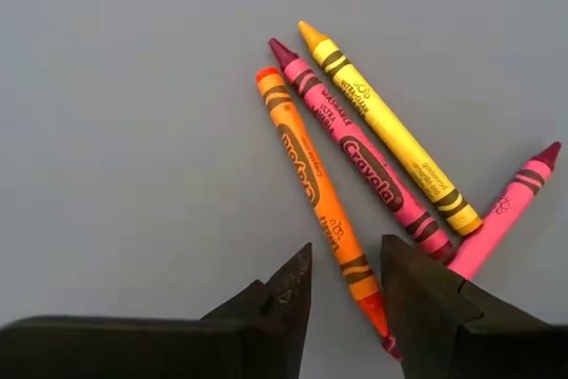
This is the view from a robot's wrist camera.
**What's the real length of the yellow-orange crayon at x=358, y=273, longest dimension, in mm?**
About 98 millimeters, I think.

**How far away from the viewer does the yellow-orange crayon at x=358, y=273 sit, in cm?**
It's roughly 10.1 centimeters from the lens.

